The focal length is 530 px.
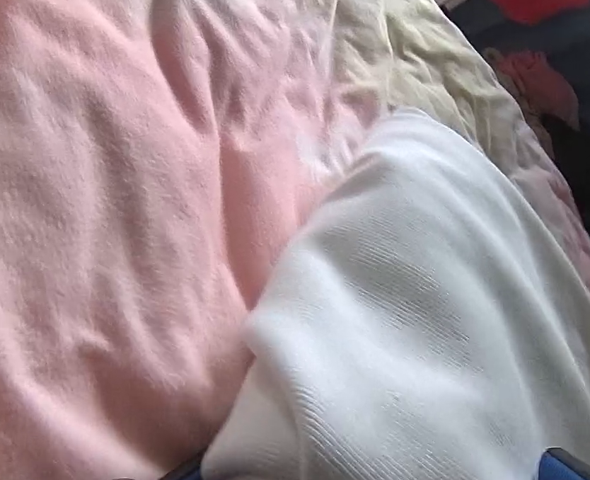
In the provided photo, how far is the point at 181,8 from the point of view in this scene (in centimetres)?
22.9

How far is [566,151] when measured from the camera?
1209 millimetres

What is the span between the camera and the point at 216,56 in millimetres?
237

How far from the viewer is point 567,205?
1.840 feet

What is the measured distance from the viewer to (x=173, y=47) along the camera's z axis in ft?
0.714

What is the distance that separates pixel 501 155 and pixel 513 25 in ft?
3.317

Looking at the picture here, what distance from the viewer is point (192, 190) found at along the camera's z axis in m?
0.194

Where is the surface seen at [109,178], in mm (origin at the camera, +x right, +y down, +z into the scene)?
(-62, -22, 167)

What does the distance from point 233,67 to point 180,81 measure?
0.039 m

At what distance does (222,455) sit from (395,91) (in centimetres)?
32.3

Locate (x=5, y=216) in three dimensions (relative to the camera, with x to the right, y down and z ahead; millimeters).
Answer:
(-85, -10, 137)

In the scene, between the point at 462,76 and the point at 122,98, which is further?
the point at 462,76

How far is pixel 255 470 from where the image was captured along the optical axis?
116 mm

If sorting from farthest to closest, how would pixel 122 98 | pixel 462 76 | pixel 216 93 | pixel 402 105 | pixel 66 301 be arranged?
1. pixel 462 76
2. pixel 402 105
3. pixel 216 93
4. pixel 122 98
5. pixel 66 301

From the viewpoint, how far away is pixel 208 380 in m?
0.162

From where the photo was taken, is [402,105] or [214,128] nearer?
[214,128]

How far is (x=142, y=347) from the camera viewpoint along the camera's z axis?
150 mm

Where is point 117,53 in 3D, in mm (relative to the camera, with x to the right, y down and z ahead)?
(-72, -75, 191)

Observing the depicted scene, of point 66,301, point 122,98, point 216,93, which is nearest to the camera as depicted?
point 66,301

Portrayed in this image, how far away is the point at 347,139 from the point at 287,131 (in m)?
0.057

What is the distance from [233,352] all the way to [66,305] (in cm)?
6.1

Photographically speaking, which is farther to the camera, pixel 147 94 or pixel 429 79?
pixel 429 79

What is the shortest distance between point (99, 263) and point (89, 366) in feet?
0.103
